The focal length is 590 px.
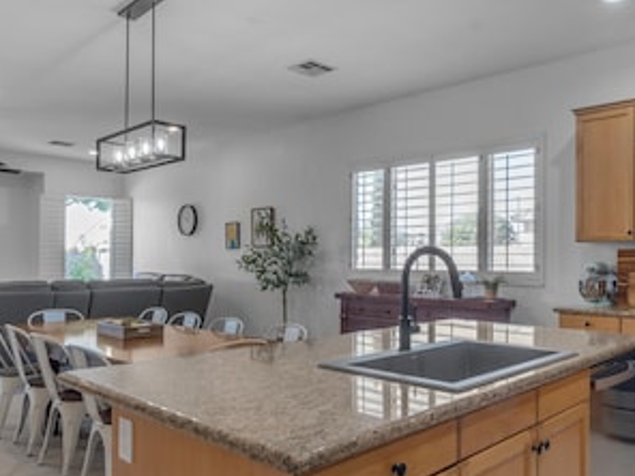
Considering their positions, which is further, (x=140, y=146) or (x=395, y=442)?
(x=140, y=146)

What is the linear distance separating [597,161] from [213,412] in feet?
12.4

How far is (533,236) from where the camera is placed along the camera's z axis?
4901 mm

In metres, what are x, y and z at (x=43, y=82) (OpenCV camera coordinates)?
(-2.56, -1.46, 6.04)

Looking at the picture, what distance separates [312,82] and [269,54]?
0.79 metres

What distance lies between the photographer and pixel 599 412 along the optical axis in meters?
2.23

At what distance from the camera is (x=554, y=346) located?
7.50 ft

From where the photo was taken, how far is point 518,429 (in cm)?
172

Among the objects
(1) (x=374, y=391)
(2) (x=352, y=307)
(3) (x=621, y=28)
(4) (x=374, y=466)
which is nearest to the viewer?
(4) (x=374, y=466)

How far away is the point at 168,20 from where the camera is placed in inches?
172

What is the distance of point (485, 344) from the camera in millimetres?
2356

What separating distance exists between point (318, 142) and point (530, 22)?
328 cm

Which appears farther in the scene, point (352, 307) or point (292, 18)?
point (352, 307)

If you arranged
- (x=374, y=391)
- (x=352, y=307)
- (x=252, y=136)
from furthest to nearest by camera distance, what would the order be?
(x=252, y=136) > (x=352, y=307) > (x=374, y=391)

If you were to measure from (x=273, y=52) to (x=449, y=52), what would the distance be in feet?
4.65

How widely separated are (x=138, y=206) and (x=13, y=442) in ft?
22.1

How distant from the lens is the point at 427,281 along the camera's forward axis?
5.53m

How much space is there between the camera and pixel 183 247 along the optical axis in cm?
934

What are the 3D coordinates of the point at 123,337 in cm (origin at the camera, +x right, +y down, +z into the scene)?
(-124, 66, 397)

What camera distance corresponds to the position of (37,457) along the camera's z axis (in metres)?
3.86

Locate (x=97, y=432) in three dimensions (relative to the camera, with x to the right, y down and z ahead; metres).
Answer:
(-1.21, 1.09, 3.40)

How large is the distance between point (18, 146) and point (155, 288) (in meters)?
4.07

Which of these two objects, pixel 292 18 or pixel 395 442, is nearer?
pixel 395 442
